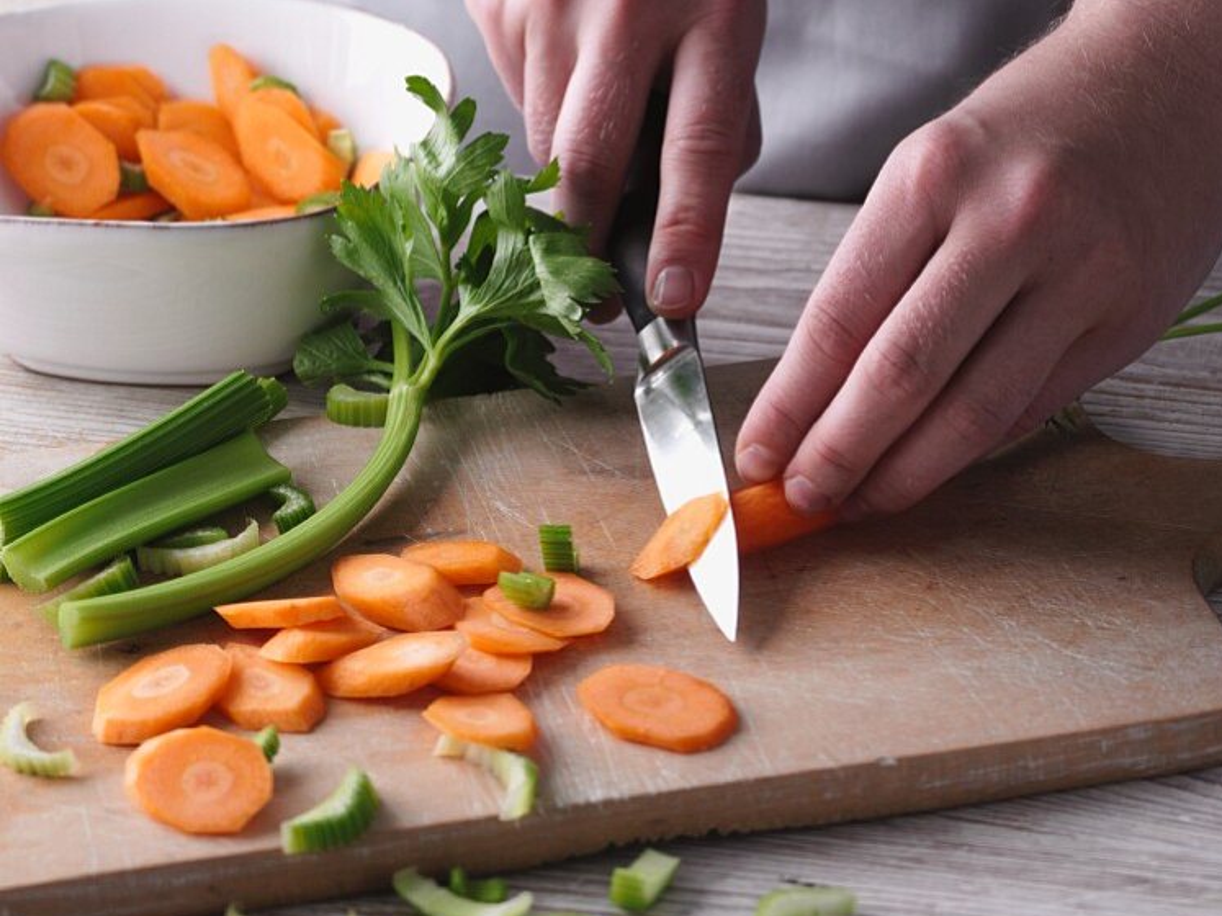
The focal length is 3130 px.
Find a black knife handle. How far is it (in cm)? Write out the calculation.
Position in the image: (640, 215)
Endpoints: (633, 327), (655, 89)
Apparent size = √((655 − 633)² + (327 − 89)²) = 239 px
Physical size ≈ 7.4 cm
Distance = focal length × physical size / apparent size = 3130 × 7.4 / 239 = 96.9 cm
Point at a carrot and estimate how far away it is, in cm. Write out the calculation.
Position in the image: (660, 707)
Endpoints: (578, 687), (736, 725)
Apparent size = √((736 − 578)² + (725 − 687)²) = 163 px
Physical size ≈ 4.1 cm
Distance = focal length × physical size / apparent size = 3130 × 4.1 / 163 = 78.7 cm
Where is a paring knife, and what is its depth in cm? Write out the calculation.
Position in the image: (669, 378)
Endpoints: (653, 92), (730, 637)
Apparent size = √((730 − 653)² + (637 − 92)²) = 550 px
Physical size ≈ 15.9 cm
Distance = focal length × physical size / apparent size = 3130 × 15.9 / 550 = 90.5 cm
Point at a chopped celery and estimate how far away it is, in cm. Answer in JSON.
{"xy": [460, 905], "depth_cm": 73.7}
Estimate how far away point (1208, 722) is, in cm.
78.9
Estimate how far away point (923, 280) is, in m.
0.850
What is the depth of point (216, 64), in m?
1.050
